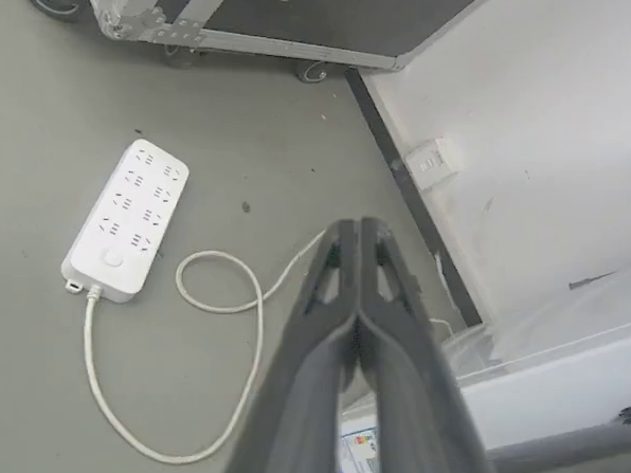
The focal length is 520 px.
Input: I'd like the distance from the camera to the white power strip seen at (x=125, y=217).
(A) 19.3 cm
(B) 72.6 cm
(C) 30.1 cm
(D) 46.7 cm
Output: B
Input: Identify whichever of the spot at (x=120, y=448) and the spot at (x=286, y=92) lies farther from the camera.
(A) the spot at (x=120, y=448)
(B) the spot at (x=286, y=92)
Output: B
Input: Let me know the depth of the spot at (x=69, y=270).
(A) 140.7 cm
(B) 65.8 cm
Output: B
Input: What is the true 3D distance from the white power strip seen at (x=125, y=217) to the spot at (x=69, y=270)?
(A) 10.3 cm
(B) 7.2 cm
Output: A
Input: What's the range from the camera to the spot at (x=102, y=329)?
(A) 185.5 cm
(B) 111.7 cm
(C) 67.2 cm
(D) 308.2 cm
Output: C
